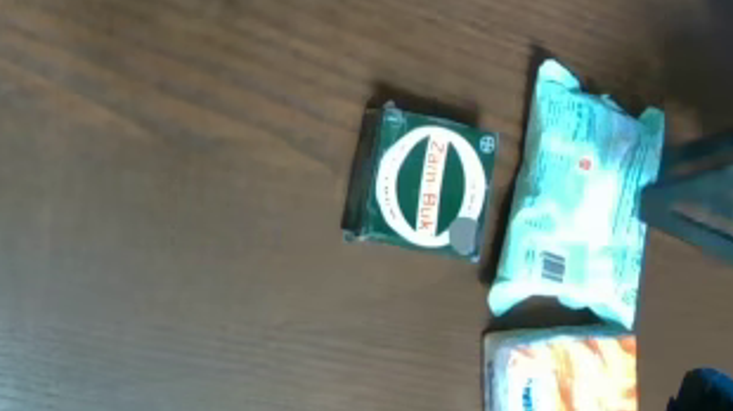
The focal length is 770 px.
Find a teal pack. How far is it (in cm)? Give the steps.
Pixel: (573, 249)
Opposite edges: (562, 304), (595, 98)
Span in pixels = √((595 − 562)² + (304 − 98)²) = 209 px
True span ≈ 10.3 cm
Distance from the camera = focal length × true span / span in pixels = 770 × 10.3 / 209 = 37.9 cm
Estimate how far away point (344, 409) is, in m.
0.369
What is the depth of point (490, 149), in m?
0.371
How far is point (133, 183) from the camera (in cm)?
34.6
